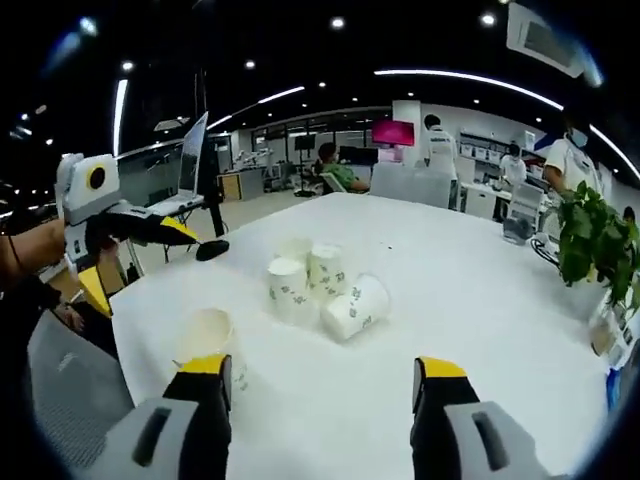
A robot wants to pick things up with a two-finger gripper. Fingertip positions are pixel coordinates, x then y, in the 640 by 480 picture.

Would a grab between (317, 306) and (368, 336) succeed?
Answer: Yes

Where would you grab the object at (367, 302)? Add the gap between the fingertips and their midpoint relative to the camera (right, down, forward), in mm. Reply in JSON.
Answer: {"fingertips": [[340, 290], [378, 325]], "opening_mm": 89, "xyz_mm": [51, 68, 282]}

